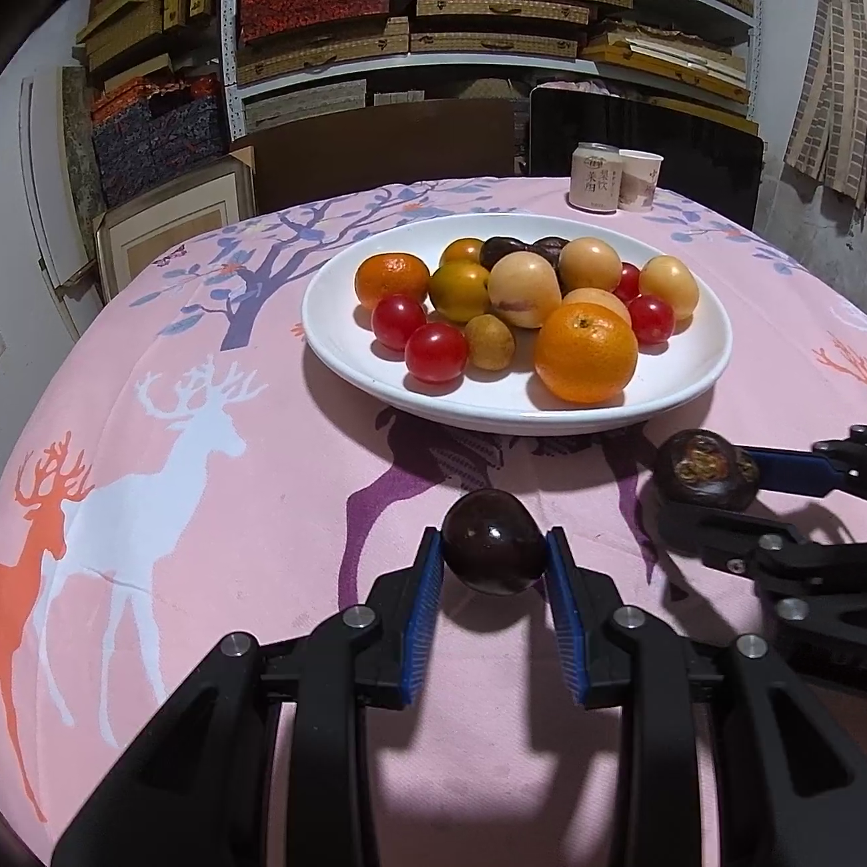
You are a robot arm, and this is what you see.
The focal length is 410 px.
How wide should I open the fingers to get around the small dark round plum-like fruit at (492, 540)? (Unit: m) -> 0.027 m
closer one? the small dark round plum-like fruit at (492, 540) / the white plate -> the small dark round plum-like fruit
